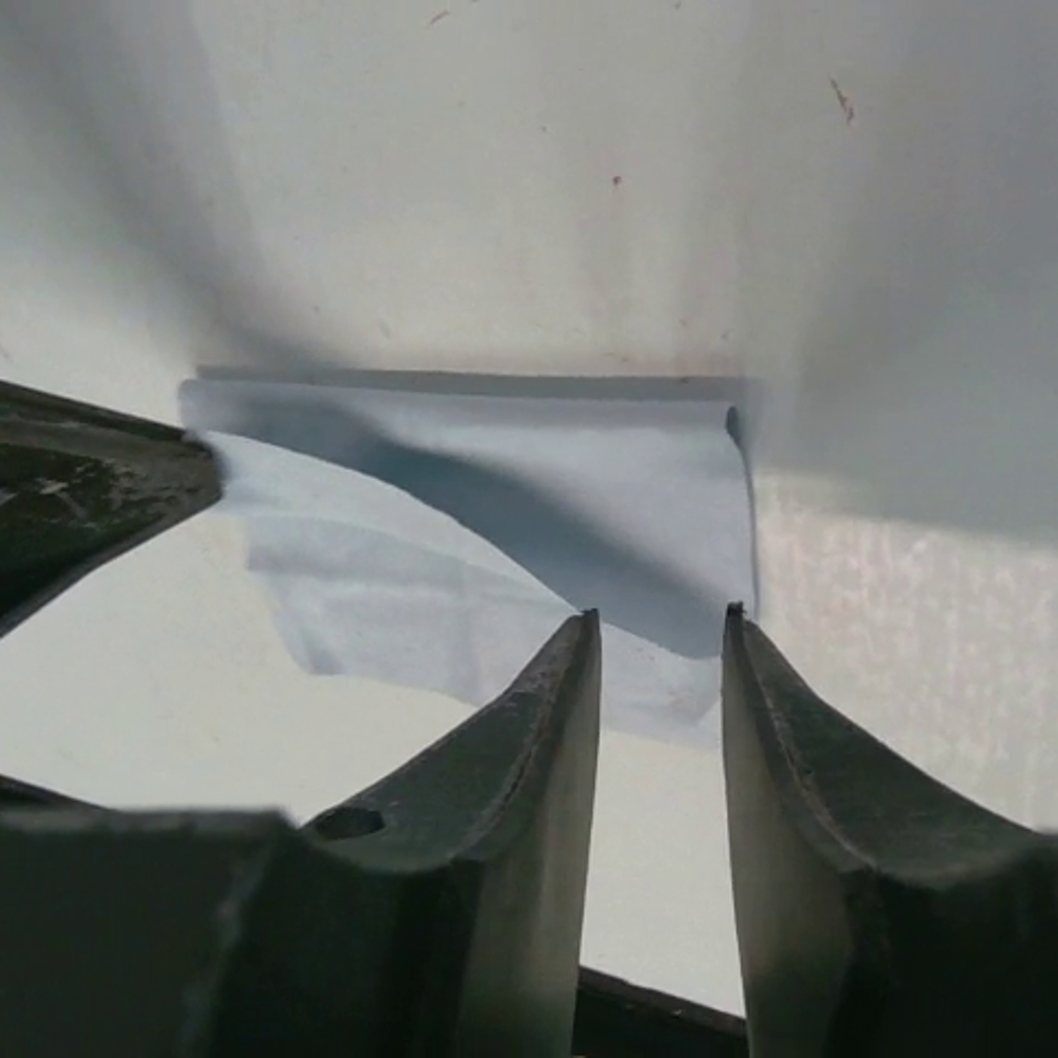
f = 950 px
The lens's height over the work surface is 15 centimeters.
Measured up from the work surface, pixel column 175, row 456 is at 3 centimeters.
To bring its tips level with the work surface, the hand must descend 3 centimeters.
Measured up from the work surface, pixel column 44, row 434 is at 5 centimeters.
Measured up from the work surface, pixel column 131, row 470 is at 4 centimeters.
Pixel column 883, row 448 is 0 centimeters above the work surface.
